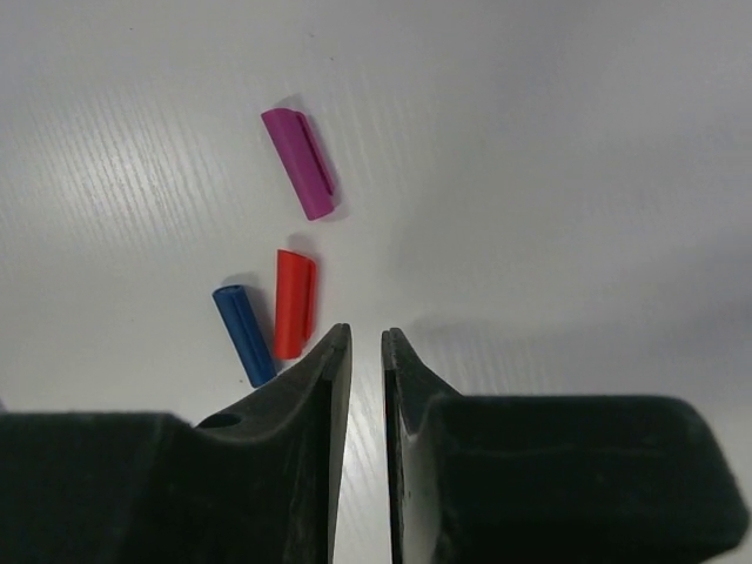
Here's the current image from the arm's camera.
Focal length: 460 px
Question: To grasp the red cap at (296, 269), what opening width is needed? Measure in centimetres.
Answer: 1.4

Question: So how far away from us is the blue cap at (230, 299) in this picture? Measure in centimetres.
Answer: 17.6

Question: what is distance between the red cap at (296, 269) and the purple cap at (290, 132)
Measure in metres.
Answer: 0.050

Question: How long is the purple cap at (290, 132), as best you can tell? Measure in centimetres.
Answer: 4.1

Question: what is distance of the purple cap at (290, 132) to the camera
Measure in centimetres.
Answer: 16.6

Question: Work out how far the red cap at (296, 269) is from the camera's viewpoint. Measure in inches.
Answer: 6.9

